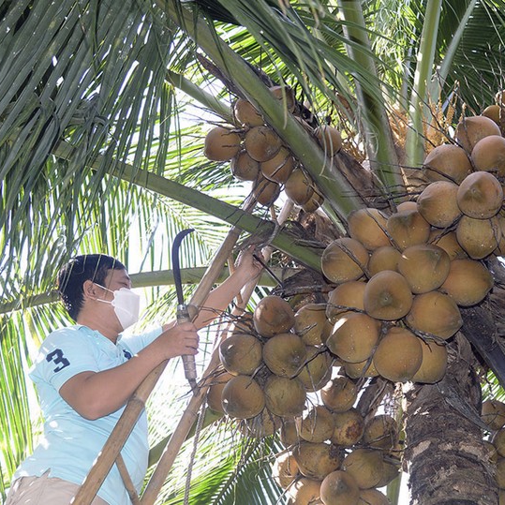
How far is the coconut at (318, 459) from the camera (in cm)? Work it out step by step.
Opposite edges: (292, 453), (344, 453)
Actual size ≈ 14.5 cm
Size in the image = 344 - 292 = 52 px
Focal length ≈ 870 px
Distance = focal length * actual size / size in the image = 870 * 14.5 / 52 = 242.6 cm
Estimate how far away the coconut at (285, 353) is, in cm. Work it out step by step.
Opposite edges: (286, 333), (286, 377)
Actual size ≈ 11.4 cm
Size in the image = 377 - 333 = 44 px
Distance = focal length * actual size / size in the image = 870 * 11.4 / 44 = 225.4 cm
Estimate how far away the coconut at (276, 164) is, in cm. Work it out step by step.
Opposite edges: (262, 176), (291, 154)
Actual size ≈ 10.0 cm
Size in the image = sqrt((291 - 262)^2 + (176 - 154)^2) = 36 px
Distance = focal length * actual size / size in the image = 870 * 10.0 / 36 = 241.7 cm
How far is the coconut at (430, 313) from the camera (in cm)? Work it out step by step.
Opposite edges: (405, 319), (462, 319)
Actual size ≈ 13.4 cm
Size in the image = 462 - 405 = 57 px
Distance = focal length * actual size / size in the image = 870 * 13.4 / 57 = 204.5 cm
